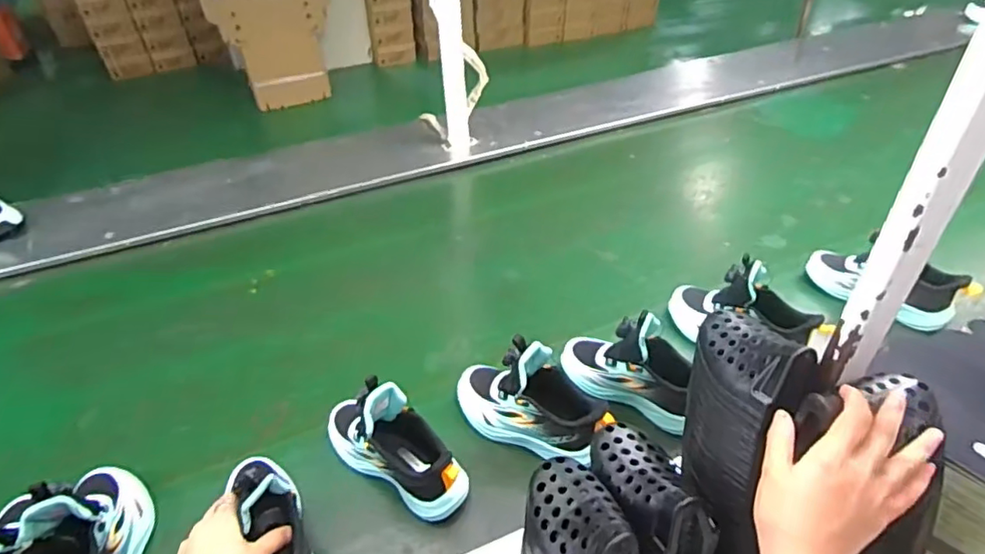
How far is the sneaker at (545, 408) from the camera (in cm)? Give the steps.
Edges: (483, 364), (587, 464)
Real span parallel to the image plane: about 17.3 cm
Span in pixels = sqrt((587 - 483)^2 + (464 - 364)^2) = 144 px
Focal length: about 590 px
Distance from the camera = focal length * real span / span in pixels = 590 * 17.3 / 144 = 70.9 cm
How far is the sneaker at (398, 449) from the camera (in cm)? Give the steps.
Edges: (345, 399), (447, 519)
Real span parallel to the image plane: about 17.9 cm
Span in pixels = sqrt((447 - 345)^2 + (519 - 399)^2) = 157 px
Distance from the camera = focal length * real span / span in pixels = 590 * 17.9 / 157 = 67.3 cm
